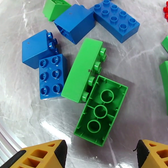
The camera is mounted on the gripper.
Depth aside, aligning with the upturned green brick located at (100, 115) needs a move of 0.002 meters left and 0.011 meters up.
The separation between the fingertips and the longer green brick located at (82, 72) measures 0.068 meters.
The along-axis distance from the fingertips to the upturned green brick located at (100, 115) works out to 0.028 meters.
